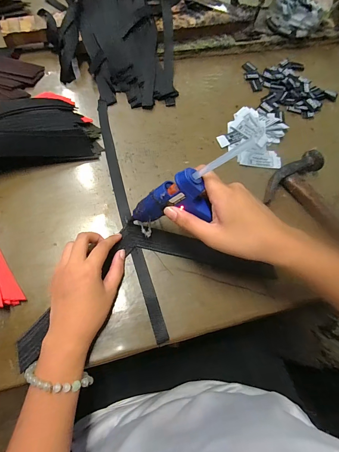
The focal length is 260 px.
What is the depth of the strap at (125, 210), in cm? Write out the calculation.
Edge pixels: (97, 101), (162, 344)
True size ≈ 36.1 cm
Size in pixels = √((162 − 97)² + (344 − 101)²) = 252 px
Depth = focal length × true size ÷ size in pixels = 260 × 36.1 ÷ 252 = 37.2 cm
